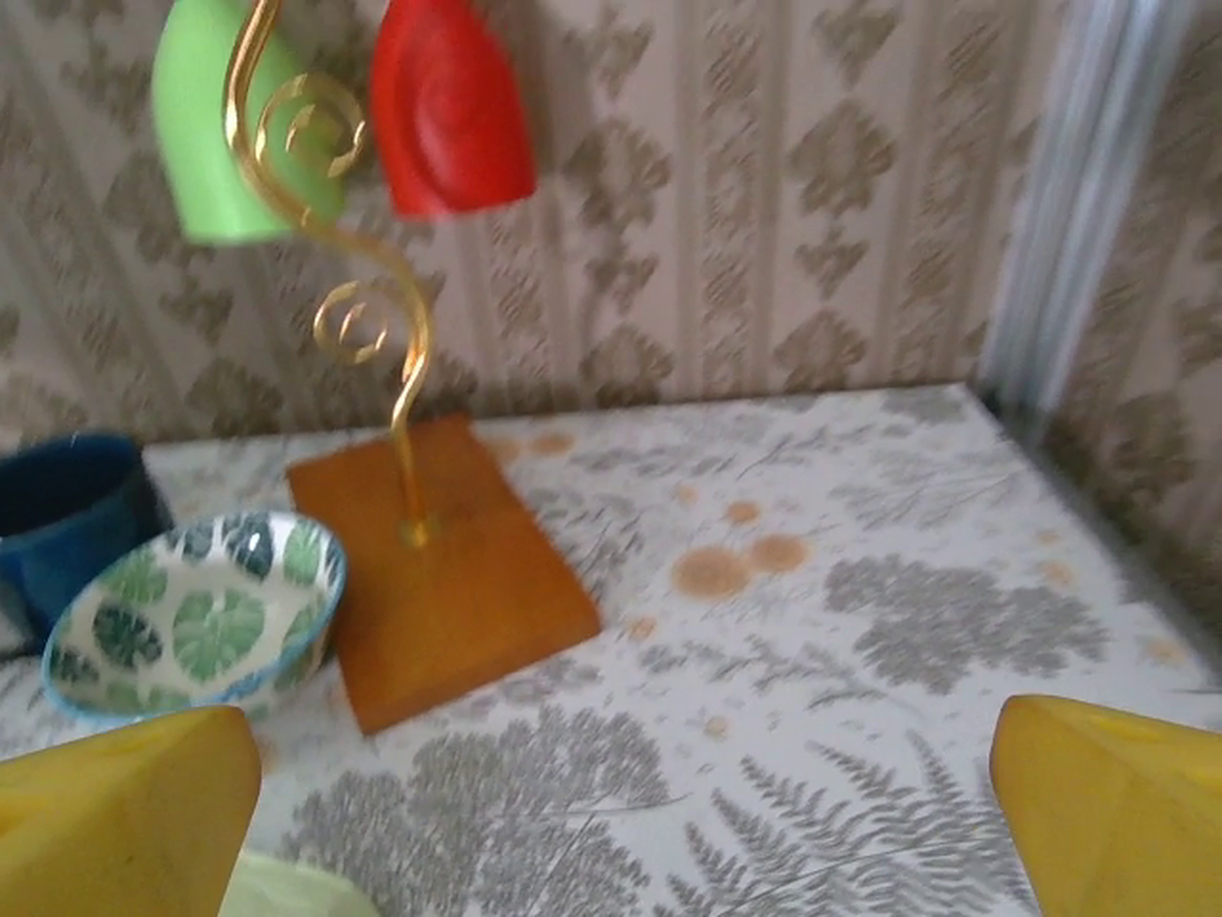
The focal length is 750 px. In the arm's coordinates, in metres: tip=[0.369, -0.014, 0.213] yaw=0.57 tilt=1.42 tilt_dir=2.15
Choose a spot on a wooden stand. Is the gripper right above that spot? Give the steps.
Wooden stand: at (449, 574)
Where the gripper would land: below the picture
Gap right in the picture ≈ -0.099 m
Gap up in the picture ≈ 0.231 m
Picture right, in the arm's axes = (cos(yaw), sin(yaw)) = (cos(0.57), sin(0.57)) = (0.842, 0.540)
Picture up, in the arm's axes = (-sin(yaw), cos(yaw)) = (-0.540, 0.842)
Move = gap right * picture right + gap up * picture up = -0.099 * (0.842, 0.540) + 0.231 * (-0.540, 0.842) = (-0.208, 0.141) m
Goal = tip + move = (0.369, -0.014) + (-0.208, 0.141) = (0.161, 0.127) m
Length of the move = sqrt((-0.208)^2 + 0.141^2) = 0.251 m
Lined up (within 0.02 m)? 0.251 >= 0.02, so no
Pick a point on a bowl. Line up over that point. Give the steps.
Bowl: at (191, 612)
Where the gripper would land: below the picture
Gap right in the picture ≈ -0.224 m
Gap up in the picture ≈ 0.207 m
Picture right, in the arm's axes = (cos(yaw), sin(yaw)) = (cos(0.57), sin(0.57)) = (0.842, 0.540)
Picture up, in the arm's axes = (-sin(yaw), cos(yaw)) = (-0.540, 0.842)
Move = gap right * picture right + gap up * picture up = -0.224 * (0.842, 0.540) + 0.207 * (-0.540, 0.842) = (-0.300, 0.053) m
Goal = tip + move = (0.369, -0.014) + (-0.300, 0.053) = (0.069, 0.039) m
Length of the move = sqrt((-0.300)^2 + 0.053^2) = 0.305 m
Already lined up (within 0.02 m)? 0.305 >= 0.02, so no
